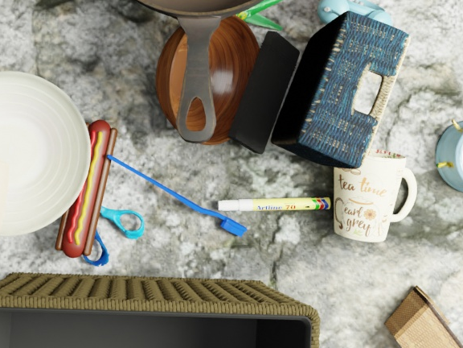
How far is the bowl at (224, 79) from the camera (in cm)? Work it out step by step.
Edges: (221, 20), (221, 143)
Physical size ≈ 13.8 cm
Apparent size = 143 − 20 = 123 px
Focal length ≈ 740 px
Depth = focal length × physical size ÷ apparent size = 740 × 13.8 ÷ 123 = 83.0 cm
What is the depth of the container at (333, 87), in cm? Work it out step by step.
Edges: (368, 17), (313, 162)
Physical size ≈ 16.7 cm
Apparent size = √((368 − 313)² + (162 − 17)²) = 155 px
Depth = focal length × physical size ÷ apparent size = 740 × 16.7 ÷ 155 = 79.7 cm
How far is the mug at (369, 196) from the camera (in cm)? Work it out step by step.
Edges: (375, 149), (375, 242)
Physical size ≈ 10.8 cm
Apparent size = 242 − 149 = 93 px
Depth = focal length × physical size ÷ apparent size = 740 × 10.8 ÷ 93 = 85.9 cm
